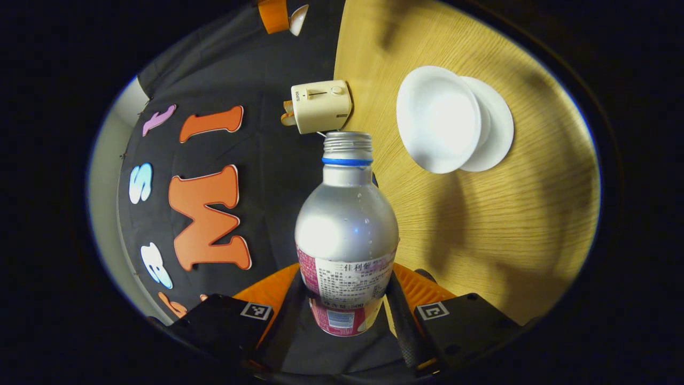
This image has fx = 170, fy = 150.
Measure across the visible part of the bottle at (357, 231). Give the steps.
Actual span ≈ 5.6 cm
Edge pixels: (295, 241), (397, 225)
Span in pixels = sqrt((397 - 295)^2 + (241 - 225)^2) = 103 px
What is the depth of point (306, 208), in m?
0.089
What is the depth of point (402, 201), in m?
0.247
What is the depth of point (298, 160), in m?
0.580
